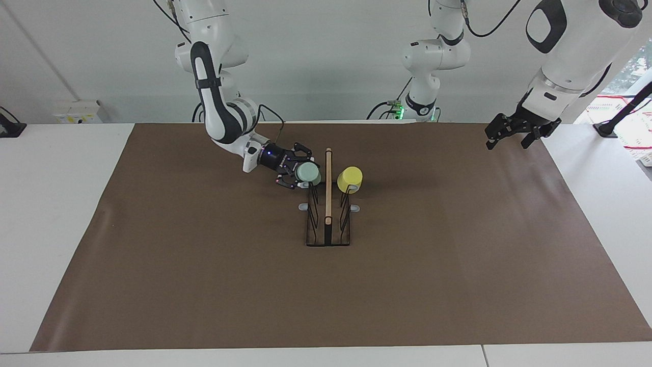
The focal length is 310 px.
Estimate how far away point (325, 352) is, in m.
0.778
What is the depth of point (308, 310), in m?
0.837
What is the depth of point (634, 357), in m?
0.791
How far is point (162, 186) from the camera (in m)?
1.056
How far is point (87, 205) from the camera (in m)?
1.008
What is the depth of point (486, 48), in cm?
169.4
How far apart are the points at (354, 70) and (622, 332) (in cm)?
153.4
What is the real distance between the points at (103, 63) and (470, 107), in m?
2.163
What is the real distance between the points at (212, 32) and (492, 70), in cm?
164.5
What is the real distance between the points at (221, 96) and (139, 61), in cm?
120.3
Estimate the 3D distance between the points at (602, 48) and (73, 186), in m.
1.418
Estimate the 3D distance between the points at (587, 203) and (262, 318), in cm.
111.5
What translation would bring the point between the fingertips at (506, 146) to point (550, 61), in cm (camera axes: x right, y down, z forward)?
-3.2, -13.2, -19.7
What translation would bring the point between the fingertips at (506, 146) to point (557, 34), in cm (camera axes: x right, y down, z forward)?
-3.8, -17.0, -22.1
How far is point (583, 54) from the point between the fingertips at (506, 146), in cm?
28.4
